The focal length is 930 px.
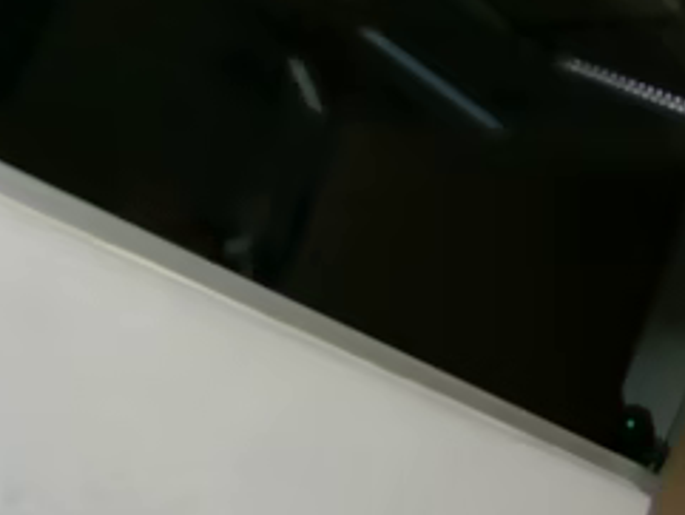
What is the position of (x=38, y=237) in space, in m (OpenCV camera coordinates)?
(-0.217, -0.014, 0.639)

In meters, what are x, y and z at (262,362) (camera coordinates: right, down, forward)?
(-0.068, 0.086, 0.762)

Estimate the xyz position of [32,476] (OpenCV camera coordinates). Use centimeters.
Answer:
(-22.8, 16.0, 66.3)

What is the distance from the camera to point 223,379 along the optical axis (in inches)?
29.25

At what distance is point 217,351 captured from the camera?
0.736 metres

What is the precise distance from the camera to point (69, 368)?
666 mm

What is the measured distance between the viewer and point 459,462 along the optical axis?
0.907 meters

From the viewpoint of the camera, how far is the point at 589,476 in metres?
1.023

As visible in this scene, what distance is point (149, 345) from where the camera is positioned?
701 mm

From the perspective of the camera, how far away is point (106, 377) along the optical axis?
2.246 feet

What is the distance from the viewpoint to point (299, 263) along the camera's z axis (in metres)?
1.022

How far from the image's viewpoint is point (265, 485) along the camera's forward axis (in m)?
0.783

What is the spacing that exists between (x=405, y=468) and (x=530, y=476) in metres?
0.169

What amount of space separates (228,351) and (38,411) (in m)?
0.158
